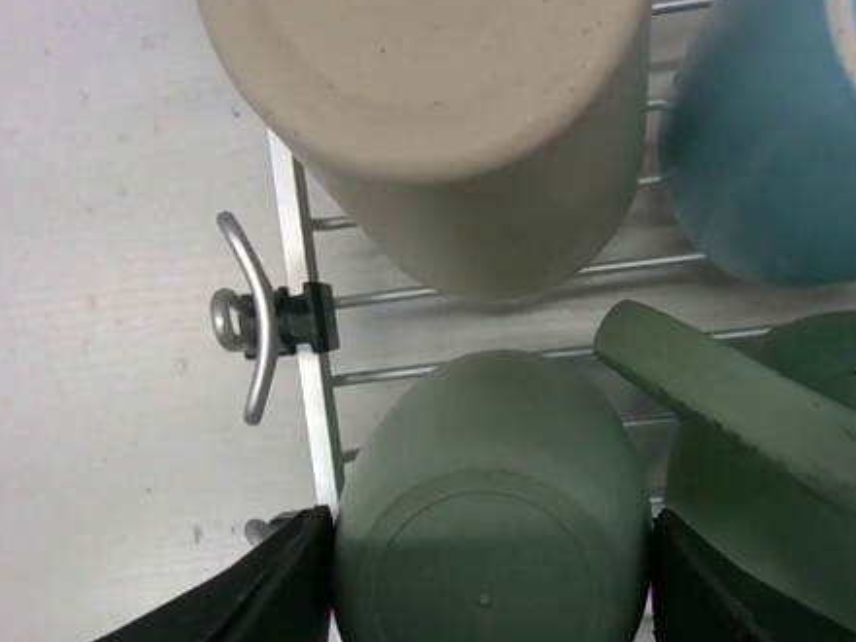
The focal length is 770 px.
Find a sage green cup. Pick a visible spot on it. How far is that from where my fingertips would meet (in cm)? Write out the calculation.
Where the fingertips would meet: pixel (488, 514), depth ≈ 14.9 cm
Sage green cup: pixel (491, 584), depth ≈ 12.4 cm
Ahead = object depth − fingertip depth = 12.4 − 14.9 = -2.5 cm
Right of the fingertips ≈ 0.1 cm
Down from the fingertips ≈ 0.8 cm
Straight-line distance = √(ahead² + right² + down²) = √((-2.5)² + 0.1² + 0.8²) = 2.6 cm
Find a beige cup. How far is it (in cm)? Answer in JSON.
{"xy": [456, 90], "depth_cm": 9.7}
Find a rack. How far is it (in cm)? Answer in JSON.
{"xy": [249, 323], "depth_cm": 16.4}
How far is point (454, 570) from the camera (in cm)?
12.5
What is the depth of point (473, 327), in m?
0.277
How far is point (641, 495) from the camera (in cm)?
14.0
